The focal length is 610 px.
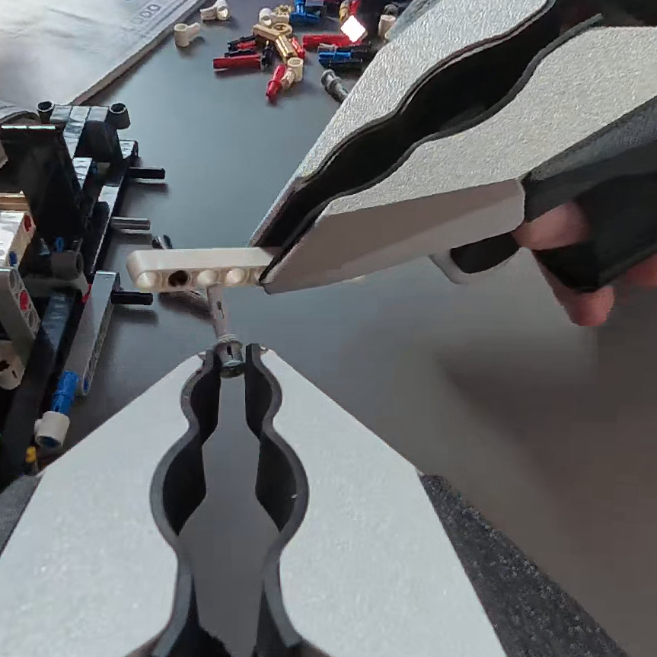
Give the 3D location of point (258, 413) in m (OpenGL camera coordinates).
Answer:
(-0.015, -0.018, -0.122)

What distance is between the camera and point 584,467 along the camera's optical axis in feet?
0.646

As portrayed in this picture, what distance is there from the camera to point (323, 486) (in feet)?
0.305

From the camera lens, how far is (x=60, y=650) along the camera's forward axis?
0.199ft

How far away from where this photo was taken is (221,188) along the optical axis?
27.1 centimetres

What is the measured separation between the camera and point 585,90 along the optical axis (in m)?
0.152

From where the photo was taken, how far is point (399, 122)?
0.170m

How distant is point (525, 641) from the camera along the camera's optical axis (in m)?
0.071

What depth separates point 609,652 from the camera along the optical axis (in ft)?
0.233

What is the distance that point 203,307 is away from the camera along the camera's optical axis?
228mm
